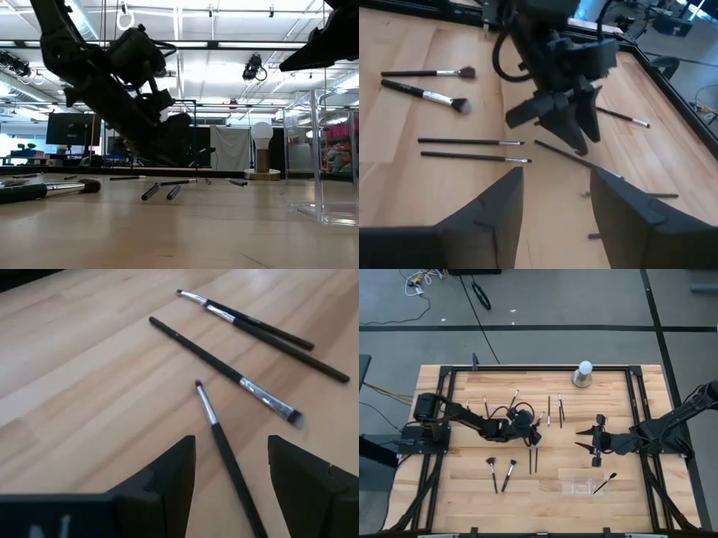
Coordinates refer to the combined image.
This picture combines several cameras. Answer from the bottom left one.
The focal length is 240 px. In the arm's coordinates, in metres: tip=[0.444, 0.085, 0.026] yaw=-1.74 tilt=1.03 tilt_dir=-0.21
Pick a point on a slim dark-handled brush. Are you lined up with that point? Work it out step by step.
Slim dark-handled brush: pixel (220, 444)
Going straight down, the gripper lands at: (225, 475)
Error right in the image ≈ -0.003 m
Error up in the image ≈ 0.017 m
Image right, in the arm's axes = (cos(yaw), sin(yaw)) = (cos(-1.74), sin(-1.74)) = (-0.168, -0.986)
Image up, in the arm's axes = (-sin(yaw), cos(yaw)) = (0.986, -0.168)
Move = error right × image right + error up × image up = -0.003 × (-0.168, -0.986) + 0.017 × (0.986, -0.168) = (0.017, 0.000) m
New position = tip + move = (0.444, 0.085) + (0.017, 0.000) = (0.461, 0.085) m
Length of the move = √(0.017² + 0.000²) = 0.017 m
Lined up (within 0.02 m)? 0.017 < 0.02, so yes
